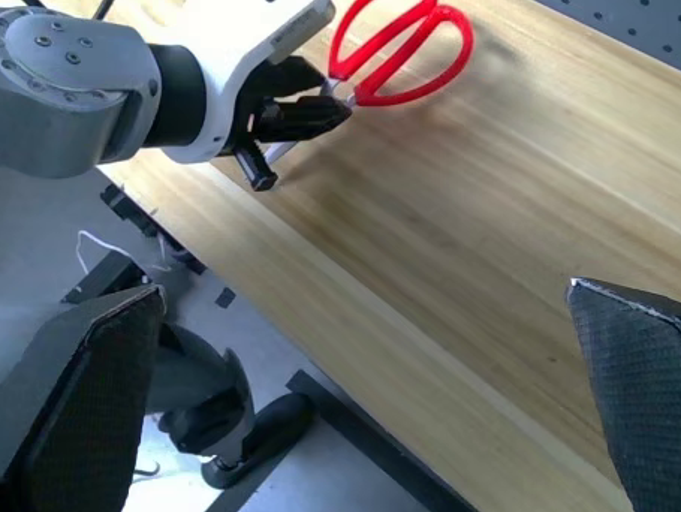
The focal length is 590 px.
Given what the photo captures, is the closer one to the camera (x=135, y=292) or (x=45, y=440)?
(x=45, y=440)

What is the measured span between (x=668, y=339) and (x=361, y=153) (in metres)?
0.329

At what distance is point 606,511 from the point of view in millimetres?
288

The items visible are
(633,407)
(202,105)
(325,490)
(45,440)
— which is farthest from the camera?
(325,490)

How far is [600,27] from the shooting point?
0.421m

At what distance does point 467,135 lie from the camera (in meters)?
0.388

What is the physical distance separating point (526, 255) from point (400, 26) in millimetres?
172

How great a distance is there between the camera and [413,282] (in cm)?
35.2

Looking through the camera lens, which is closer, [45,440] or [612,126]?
[45,440]

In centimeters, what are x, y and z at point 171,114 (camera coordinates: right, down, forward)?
(-8.3, -7.0, 28.8)

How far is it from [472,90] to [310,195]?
0.428 ft

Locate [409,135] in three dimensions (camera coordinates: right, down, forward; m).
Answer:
(0.045, -0.080, 0.395)

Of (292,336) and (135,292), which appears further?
(292,336)

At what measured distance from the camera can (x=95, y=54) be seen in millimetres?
249

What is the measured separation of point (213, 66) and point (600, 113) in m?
0.244

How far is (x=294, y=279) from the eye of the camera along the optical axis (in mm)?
365

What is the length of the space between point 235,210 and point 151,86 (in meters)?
0.132

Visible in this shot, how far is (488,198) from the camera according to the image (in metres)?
0.367

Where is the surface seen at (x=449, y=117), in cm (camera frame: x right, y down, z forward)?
(7.2, -9.2, 39.6)

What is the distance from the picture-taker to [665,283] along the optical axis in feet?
1.075

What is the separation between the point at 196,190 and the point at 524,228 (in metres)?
0.215

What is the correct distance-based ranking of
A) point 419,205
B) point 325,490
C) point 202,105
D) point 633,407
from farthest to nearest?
point 325,490
point 419,205
point 202,105
point 633,407

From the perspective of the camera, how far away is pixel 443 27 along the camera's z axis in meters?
0.426
